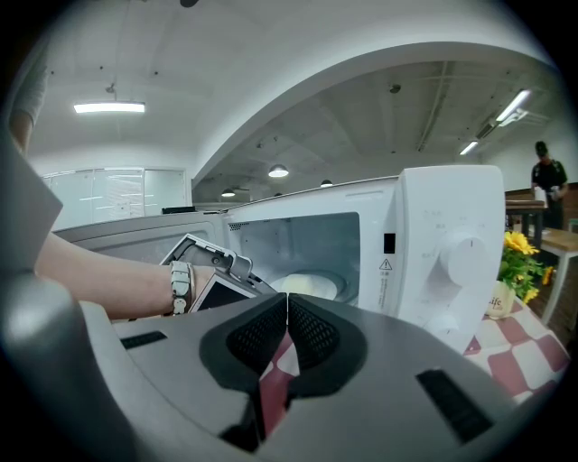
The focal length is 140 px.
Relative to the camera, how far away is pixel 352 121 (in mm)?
2856

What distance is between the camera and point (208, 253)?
172mm

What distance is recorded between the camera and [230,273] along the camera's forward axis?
0.145m

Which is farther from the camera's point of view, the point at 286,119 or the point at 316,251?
the point at 286,119

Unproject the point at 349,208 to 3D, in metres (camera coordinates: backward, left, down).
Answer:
(-0.150, -0.070, -0.024)

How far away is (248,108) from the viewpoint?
127.2cm

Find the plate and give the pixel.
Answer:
(306, 286)

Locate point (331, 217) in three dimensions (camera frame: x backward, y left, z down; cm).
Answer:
(-42.2, -13.4, -3.7)

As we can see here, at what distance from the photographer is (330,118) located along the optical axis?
9.010 feet

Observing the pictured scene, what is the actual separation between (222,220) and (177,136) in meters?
3.851

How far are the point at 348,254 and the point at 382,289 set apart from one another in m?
0.278

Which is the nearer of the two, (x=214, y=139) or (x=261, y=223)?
(x=261, y=223)

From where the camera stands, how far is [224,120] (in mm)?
1658

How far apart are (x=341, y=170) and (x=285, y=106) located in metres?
4.966

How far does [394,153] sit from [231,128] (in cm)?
555.8

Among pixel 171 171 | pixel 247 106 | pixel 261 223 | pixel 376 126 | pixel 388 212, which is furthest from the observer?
pixel 376 126

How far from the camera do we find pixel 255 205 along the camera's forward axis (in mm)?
244

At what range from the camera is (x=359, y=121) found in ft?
9.294
